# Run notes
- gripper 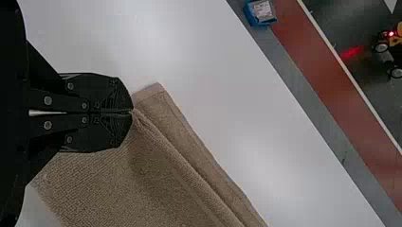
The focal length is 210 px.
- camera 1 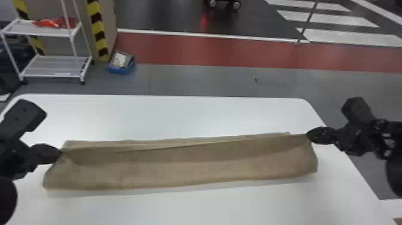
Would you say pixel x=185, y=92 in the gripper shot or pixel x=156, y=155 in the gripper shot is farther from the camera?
Pixel x=185, y=92 in the gripper shot is the more distant one.

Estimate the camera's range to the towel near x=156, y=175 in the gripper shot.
It's about 24.5cm away.

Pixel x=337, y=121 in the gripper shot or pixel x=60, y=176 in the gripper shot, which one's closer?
Pixel x=60, y=176 in the gripper shot is closer.

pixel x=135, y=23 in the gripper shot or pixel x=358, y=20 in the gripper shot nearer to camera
It's pixel x=135, y=23 in the gripper shot.

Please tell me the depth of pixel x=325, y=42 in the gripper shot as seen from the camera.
I'd estimate 251.4cm.

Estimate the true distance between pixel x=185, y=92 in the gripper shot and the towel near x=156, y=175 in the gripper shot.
I'd say 12.0cm.

